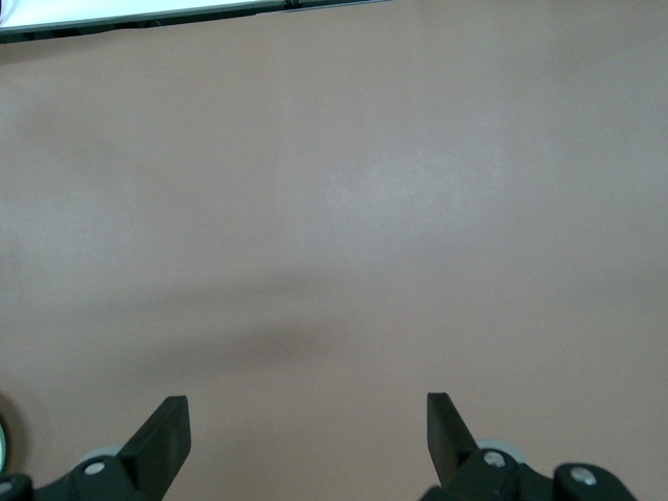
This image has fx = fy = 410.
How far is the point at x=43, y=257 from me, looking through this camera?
It's 594 millimeters away.

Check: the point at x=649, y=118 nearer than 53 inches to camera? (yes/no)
yes

